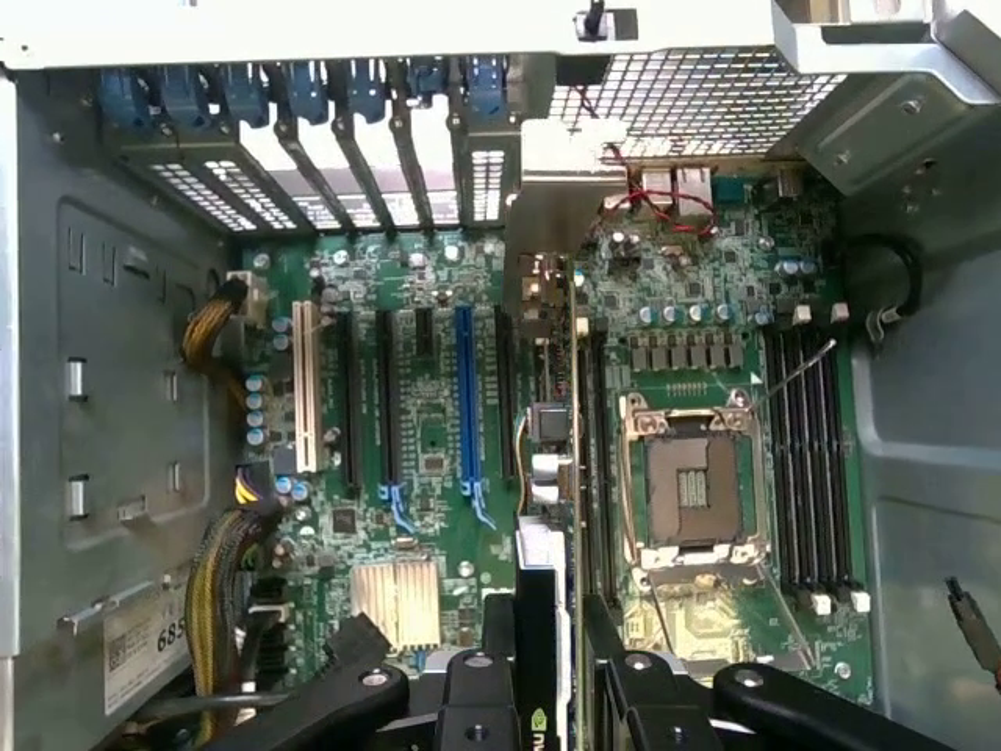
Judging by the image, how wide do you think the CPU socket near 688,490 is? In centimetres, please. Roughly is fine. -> Approx. 8 cm.
